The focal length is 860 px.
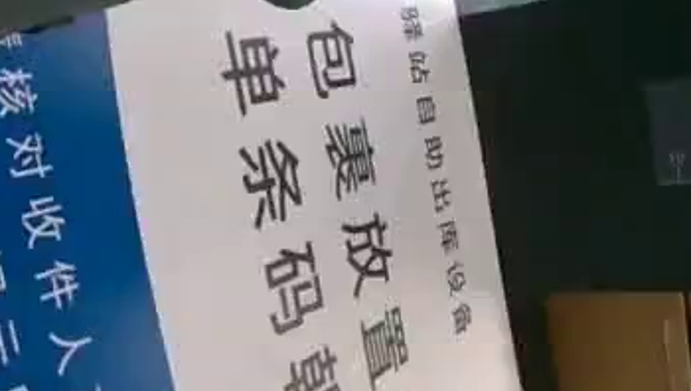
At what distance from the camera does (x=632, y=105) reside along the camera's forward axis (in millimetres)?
392

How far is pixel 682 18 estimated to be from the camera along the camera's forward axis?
37.0cm

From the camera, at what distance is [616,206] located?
40.8 cm

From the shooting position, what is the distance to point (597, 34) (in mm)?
395

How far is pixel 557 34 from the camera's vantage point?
40.7 cm

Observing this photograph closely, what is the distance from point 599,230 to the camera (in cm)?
41.7

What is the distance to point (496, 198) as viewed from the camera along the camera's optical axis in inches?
17.64

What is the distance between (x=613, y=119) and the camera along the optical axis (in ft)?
1.31

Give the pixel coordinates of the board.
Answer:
(233, 334)

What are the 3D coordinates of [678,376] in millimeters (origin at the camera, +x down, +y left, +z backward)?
(103, -190, -477)

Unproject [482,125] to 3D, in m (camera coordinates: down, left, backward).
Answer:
(-0.037, -0.072, -0.443)
